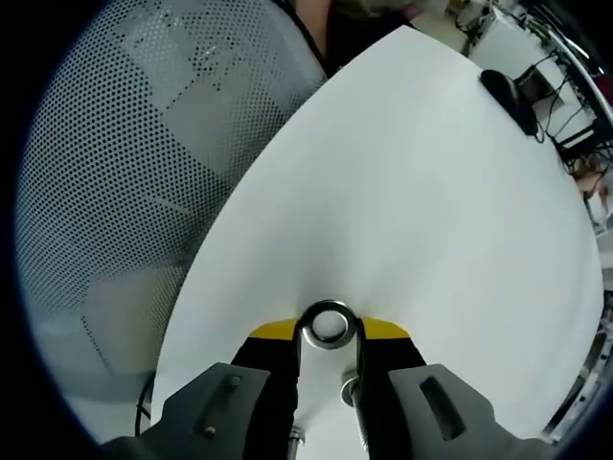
**How far into the scene is the surface at (272, 172), counting from the camera (inches)? Just the number.**
5.6

**From where this photo was taken, how far away is the surface at (334, 290) (inches)? Just the number.**
5.1

**I want to know how far the surface at (213, 233) is from the camera. I need it in inches. Just the number.**
5.4

**What distance is there between the surface at (272, 172) and the surface at (273, 229) (inches)? Just the number.**
1.7

**Compute the depth of the surface at (273, 229) in camera coordinates. I need it in inches. Just the number.**
5.3

**Distance of the surface at (356, 309) from the lens (inches)? Just the number.**
5.0

**depth of the surface at (377, 288)
I need it in inches. Just the number.**
5.0

